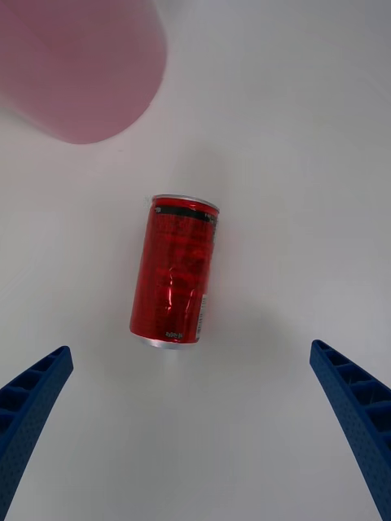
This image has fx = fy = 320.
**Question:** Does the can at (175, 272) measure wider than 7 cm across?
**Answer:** nope

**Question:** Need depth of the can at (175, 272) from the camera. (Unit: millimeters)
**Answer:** Somewhere near 219 mm.

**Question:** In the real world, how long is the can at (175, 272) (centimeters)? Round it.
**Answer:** It measures roughly 10 cm.

